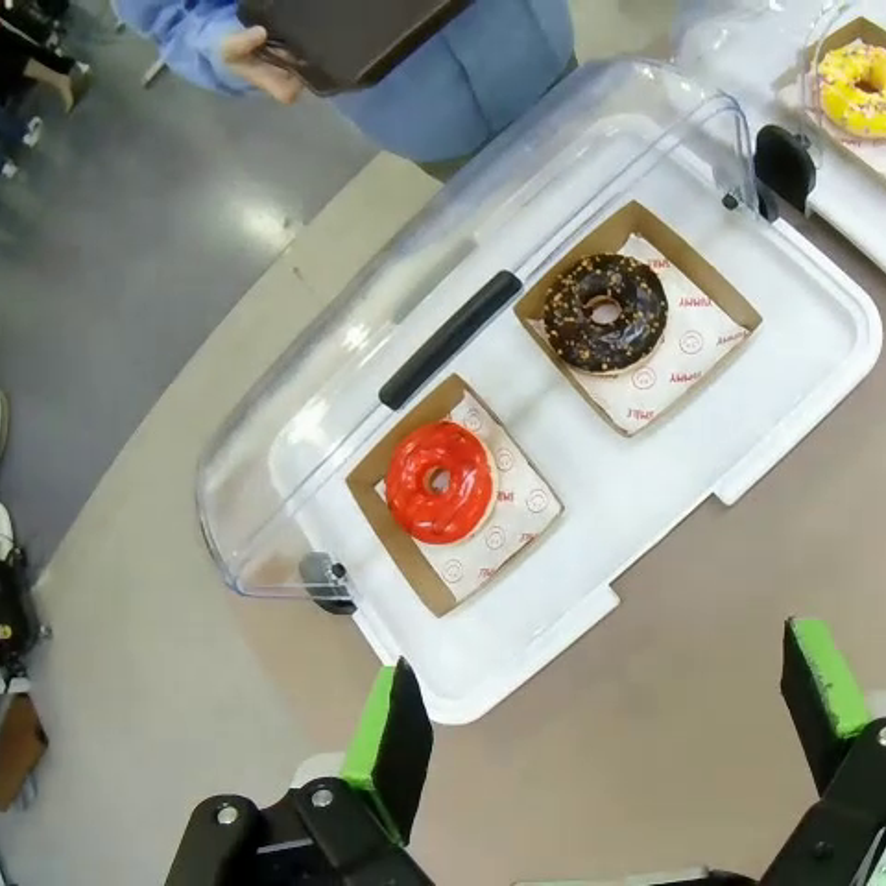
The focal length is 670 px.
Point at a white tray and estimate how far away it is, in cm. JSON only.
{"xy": [626, 490], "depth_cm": 47.9}
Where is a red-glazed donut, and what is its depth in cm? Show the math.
Location: (438, 512)
Edges: (441, 421), (441, 543)
Size in pixels = 543 - 421 = 122 px
True size ~ 9.2 cm
Distance = focal length * true size / size in pixels = 670 * 9.2 / 122 = 50.5 cm
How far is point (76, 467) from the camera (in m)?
1.974
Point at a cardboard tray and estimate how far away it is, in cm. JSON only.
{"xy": [632, 220], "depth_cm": 49.3}
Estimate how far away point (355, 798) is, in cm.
9.1
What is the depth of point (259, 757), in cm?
151.3
